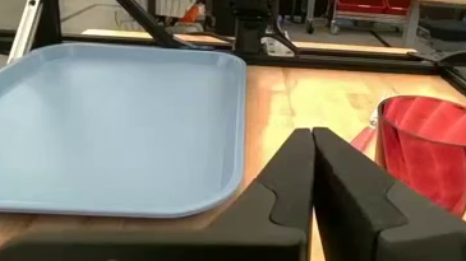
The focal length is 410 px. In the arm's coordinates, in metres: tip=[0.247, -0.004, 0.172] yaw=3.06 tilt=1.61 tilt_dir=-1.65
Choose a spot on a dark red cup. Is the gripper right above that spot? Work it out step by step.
Dark red cup: pixel (435, 121)
Going straight down, the gripper lands: below the image
Gap right in the image ≈ 0.134 m
Gap up in the image ≈ 0.215 m
Image right, in the arm's axes = (cos(yaw), sin(yaw)) = (cos(3.06), sin(3.06)) = (-0.997, 0.082)
Image up, in the arm's axes = (-sin(yaw), cos(yaw)) = (-0.082, -0.997)
Move = gap right × image right + gap up × image up = 0.134 × (-0.997, 0.082) + 0.215 × (-0.082, -0.997) = (-0.151, -0.203) m
Target = tip + move = (0.247, -0.004) + (-0.151, -0.203) = (0.096, -0.207) m
Length of the move = √((-0.151)² + (-0.203)²) = 0.253 m
Lined up (within 0.02 m)? 0.253 ≥ 0.02, so no
